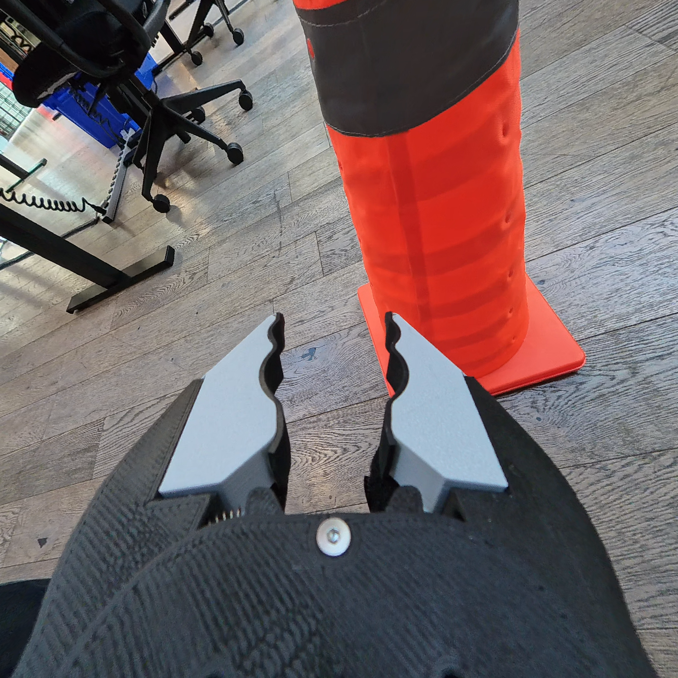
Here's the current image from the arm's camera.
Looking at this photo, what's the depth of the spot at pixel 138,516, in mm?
Somewhere near 57 millimetres.
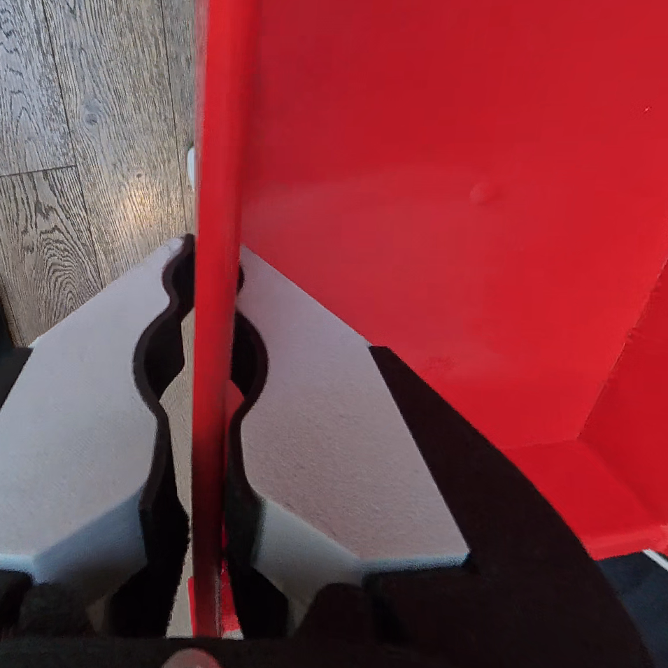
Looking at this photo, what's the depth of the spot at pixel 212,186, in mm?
Somewhere near 77 millimetres.
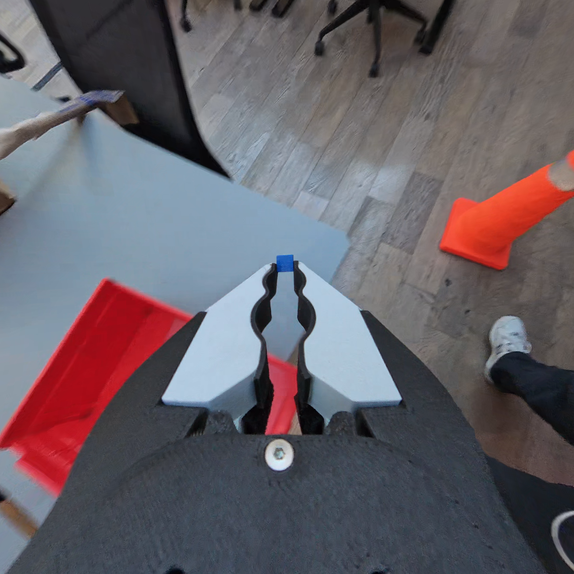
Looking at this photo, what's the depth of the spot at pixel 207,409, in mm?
Somewhere near 63 millimetres.
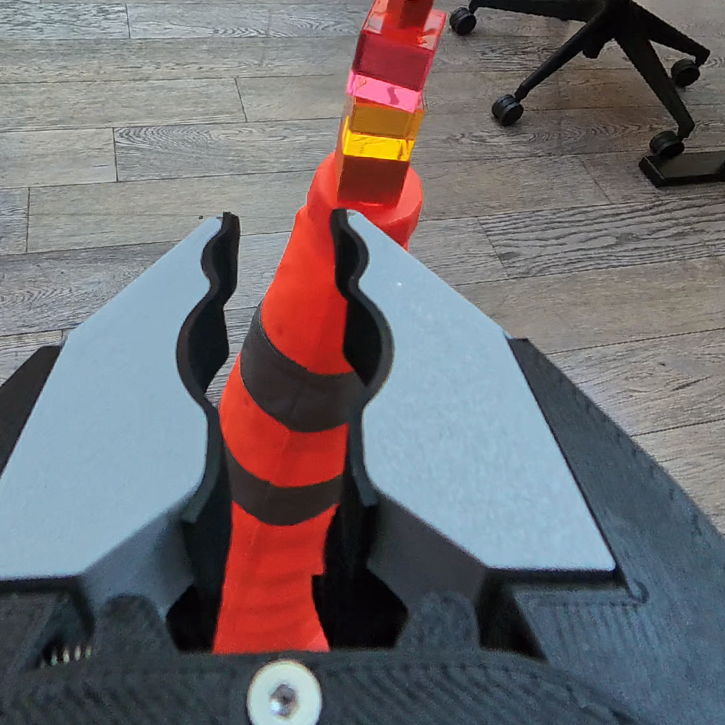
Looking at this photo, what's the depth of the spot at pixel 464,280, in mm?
Somewhere near 1185 millimetres.
